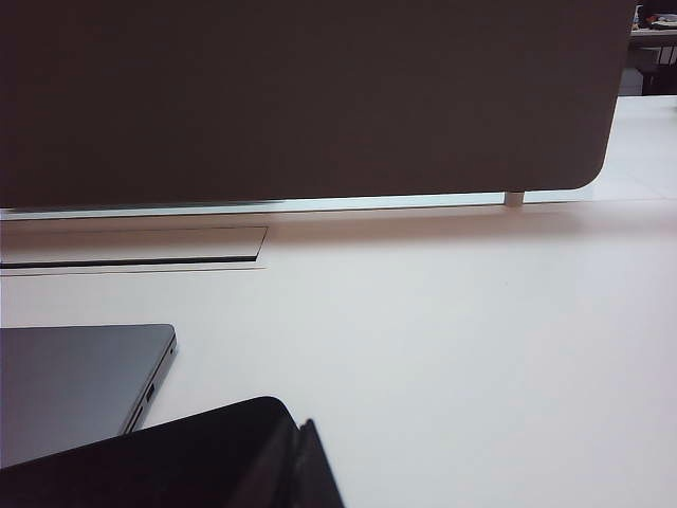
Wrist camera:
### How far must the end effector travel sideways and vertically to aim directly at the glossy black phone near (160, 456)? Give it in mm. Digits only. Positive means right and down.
-100, 166

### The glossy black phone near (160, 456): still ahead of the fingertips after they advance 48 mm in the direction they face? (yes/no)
Yes

